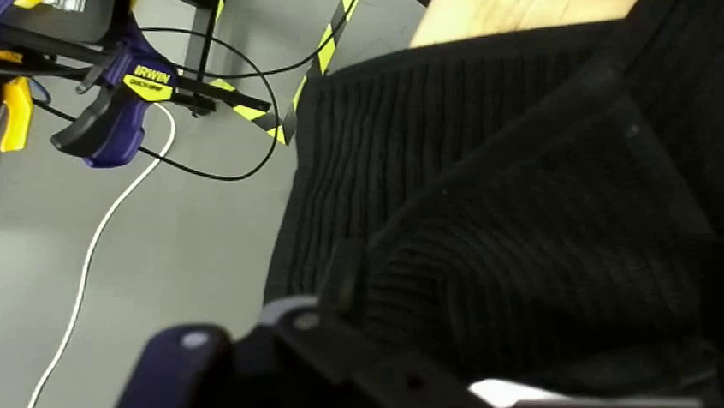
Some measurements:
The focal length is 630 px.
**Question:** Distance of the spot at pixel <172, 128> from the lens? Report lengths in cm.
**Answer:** 181.8cm

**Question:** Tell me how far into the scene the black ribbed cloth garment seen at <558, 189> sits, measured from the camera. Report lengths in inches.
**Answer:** 6.9in

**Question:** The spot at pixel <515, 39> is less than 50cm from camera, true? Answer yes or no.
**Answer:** Yes

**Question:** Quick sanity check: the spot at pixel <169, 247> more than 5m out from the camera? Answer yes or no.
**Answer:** No

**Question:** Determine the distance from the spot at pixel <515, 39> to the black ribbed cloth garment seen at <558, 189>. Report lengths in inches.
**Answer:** 2.5in

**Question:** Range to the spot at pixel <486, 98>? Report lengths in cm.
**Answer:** 21.7cm

